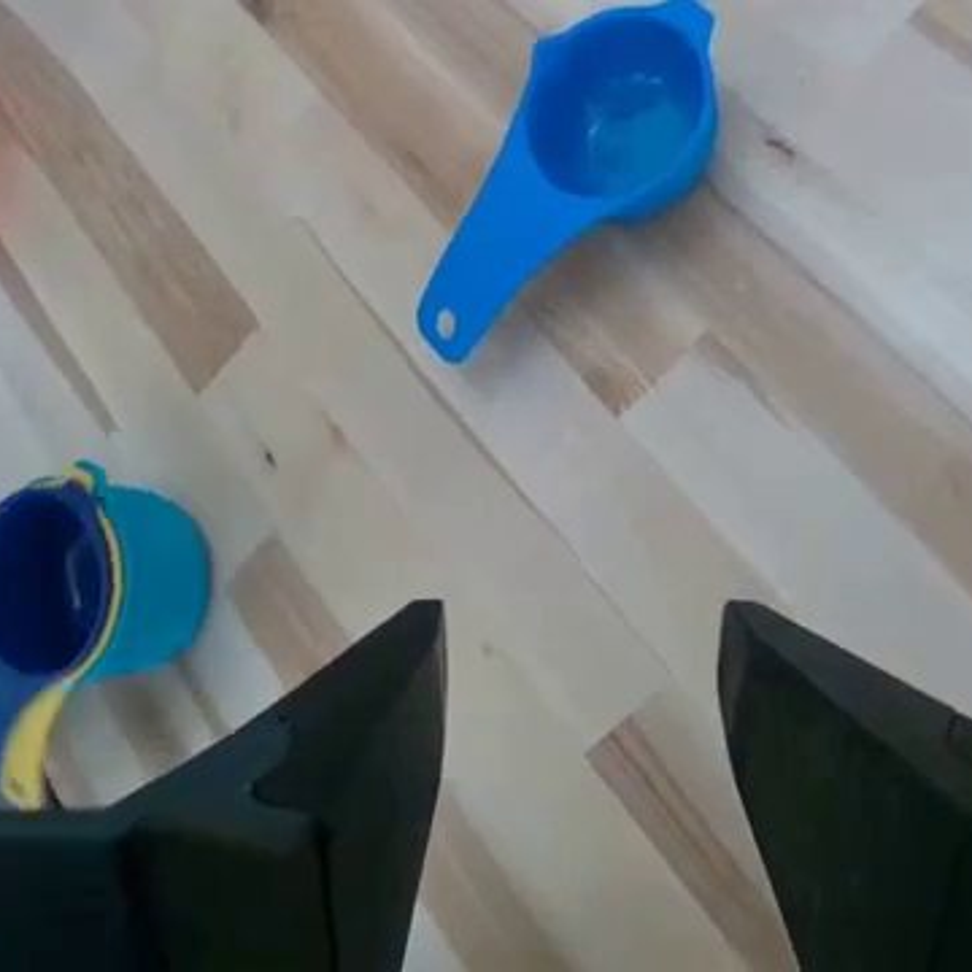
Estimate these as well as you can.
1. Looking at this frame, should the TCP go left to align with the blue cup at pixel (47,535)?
yes
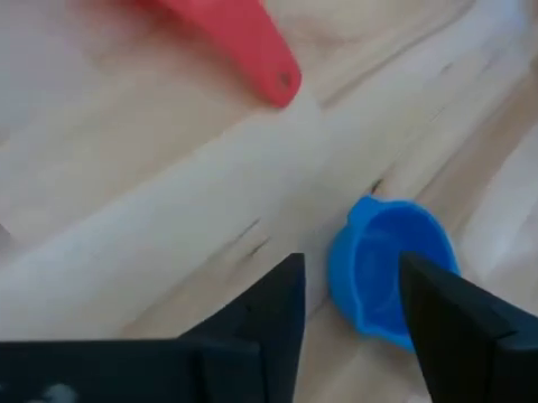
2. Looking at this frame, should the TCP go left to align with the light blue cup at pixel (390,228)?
no
